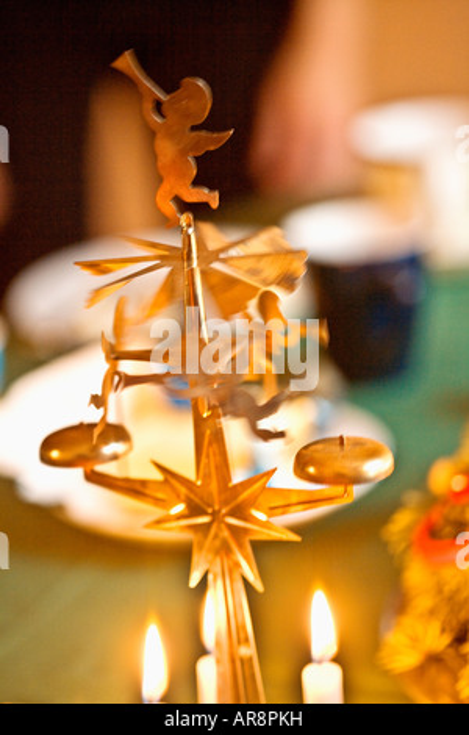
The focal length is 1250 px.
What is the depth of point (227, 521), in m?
0.372
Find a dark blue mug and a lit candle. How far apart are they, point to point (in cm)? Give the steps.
Dark blue mug: at (360, 283), depth ≈ 66.4 cm
Lit candle: at (322, 654), depth ≈ 40.3 cm
Gap across the image ≈ 14.2 cm
Depth gap = 66.4 - 40.3 = 26.1 cm
Distance = √(gap across the image² + depth gap²) = √(14.2² + 26.1²) = 29.7 cm
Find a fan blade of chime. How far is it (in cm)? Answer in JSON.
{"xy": [121, 263], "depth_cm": 37.3}
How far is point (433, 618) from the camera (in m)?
0.462
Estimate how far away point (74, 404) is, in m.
0.662
